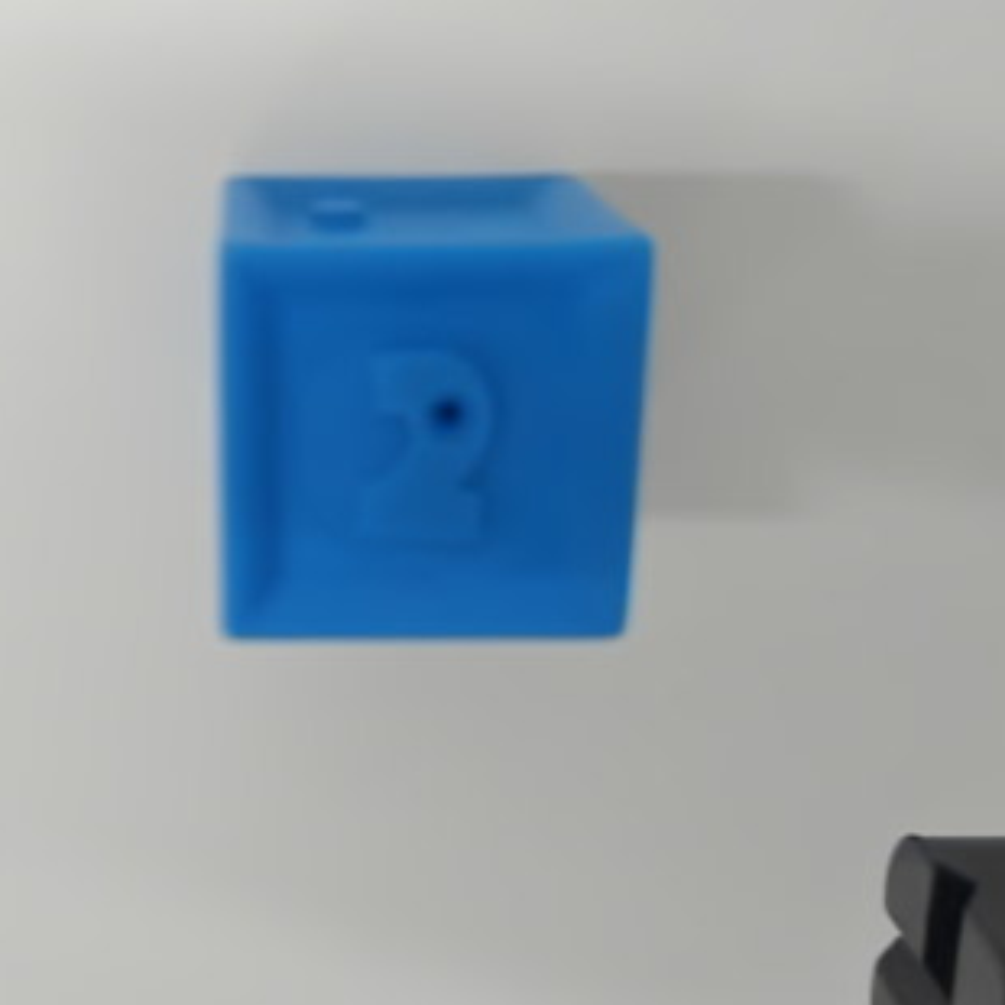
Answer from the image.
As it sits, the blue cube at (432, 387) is 0.053 metres tall.
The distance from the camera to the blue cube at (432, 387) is 0.207 metres.
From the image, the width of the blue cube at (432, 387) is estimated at 0.052 metres.
